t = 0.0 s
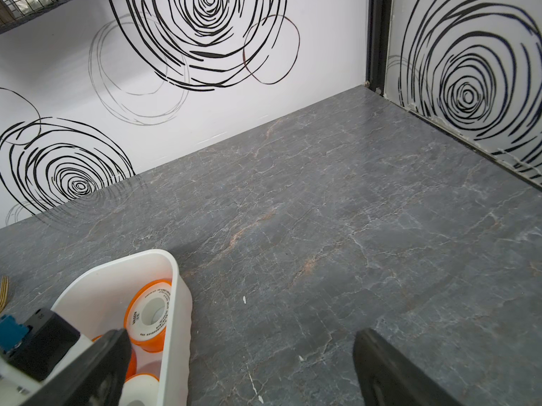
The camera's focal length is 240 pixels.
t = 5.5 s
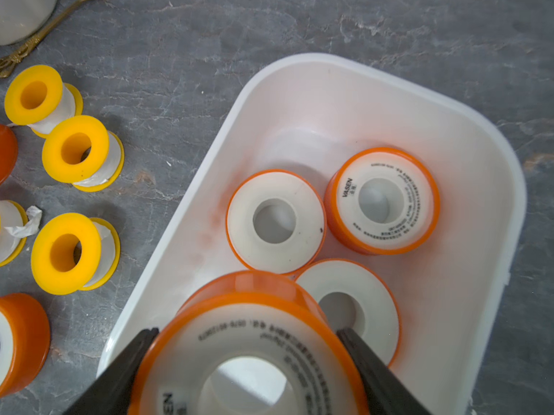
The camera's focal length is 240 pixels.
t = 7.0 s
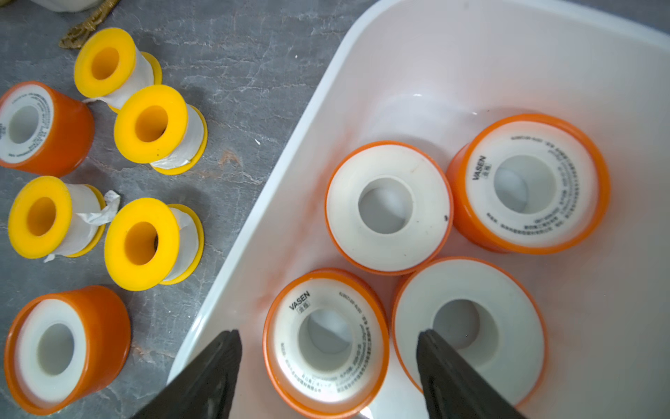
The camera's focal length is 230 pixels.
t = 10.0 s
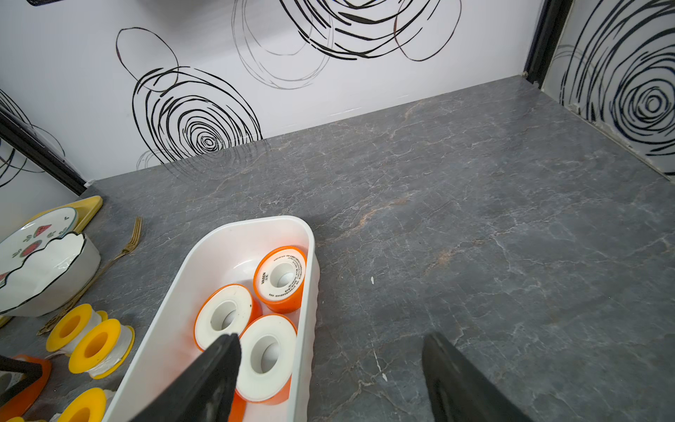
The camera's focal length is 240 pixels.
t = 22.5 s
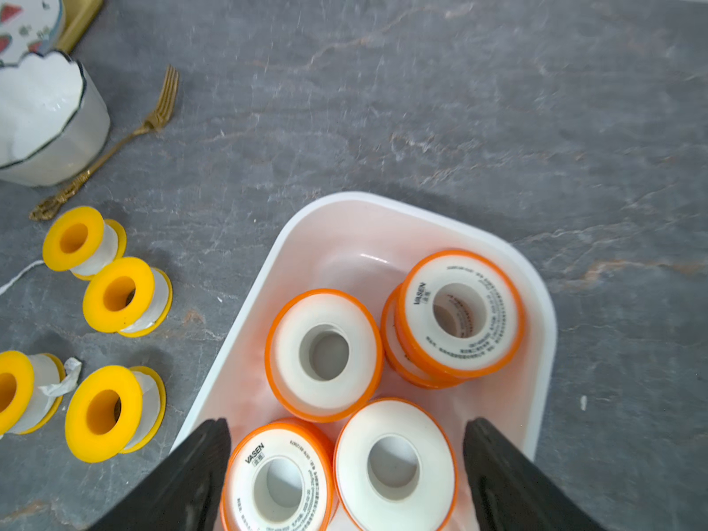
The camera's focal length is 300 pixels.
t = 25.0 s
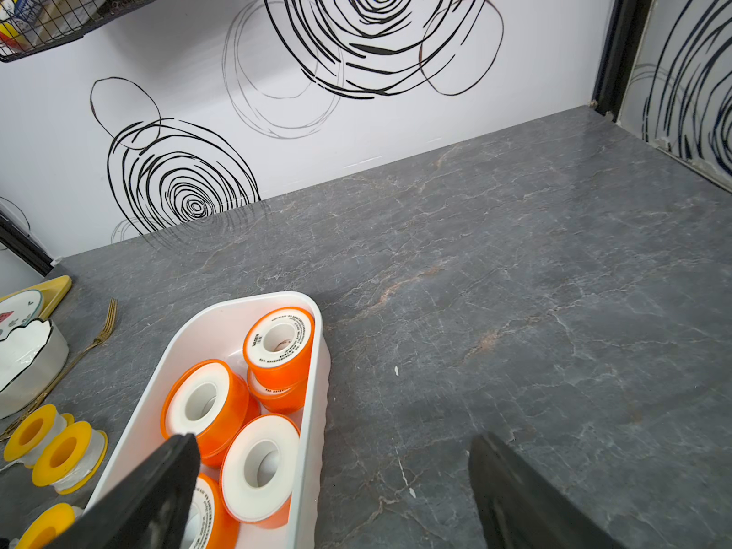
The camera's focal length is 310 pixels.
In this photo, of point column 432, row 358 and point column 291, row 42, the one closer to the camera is point column 432, row 358.
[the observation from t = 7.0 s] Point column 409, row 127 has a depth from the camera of 16.0 cm.
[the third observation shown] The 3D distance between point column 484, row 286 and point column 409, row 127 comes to 10.0 cm.
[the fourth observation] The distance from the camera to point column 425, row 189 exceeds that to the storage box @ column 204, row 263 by 4.7 cm.
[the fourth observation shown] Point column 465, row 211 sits 30.4 cm from the camera.
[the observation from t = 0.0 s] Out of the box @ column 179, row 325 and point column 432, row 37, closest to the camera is the box @ column 179, row 325.
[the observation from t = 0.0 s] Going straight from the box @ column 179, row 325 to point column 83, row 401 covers 17.2 cm.
